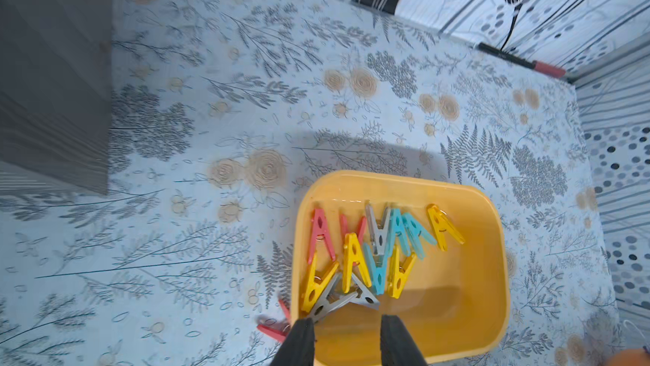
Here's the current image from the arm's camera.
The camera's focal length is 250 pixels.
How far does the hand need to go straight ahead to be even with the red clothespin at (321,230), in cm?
15.7cm or so.
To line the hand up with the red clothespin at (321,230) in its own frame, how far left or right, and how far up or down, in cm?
Go 2.2cm to the left and 7.6cm down.
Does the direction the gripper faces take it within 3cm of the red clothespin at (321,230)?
No
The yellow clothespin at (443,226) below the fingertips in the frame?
No.
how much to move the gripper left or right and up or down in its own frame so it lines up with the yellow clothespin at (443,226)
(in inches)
Go 5.2in to the right and 4.3in down.
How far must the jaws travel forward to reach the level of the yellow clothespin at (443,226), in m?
It's 0.208m.
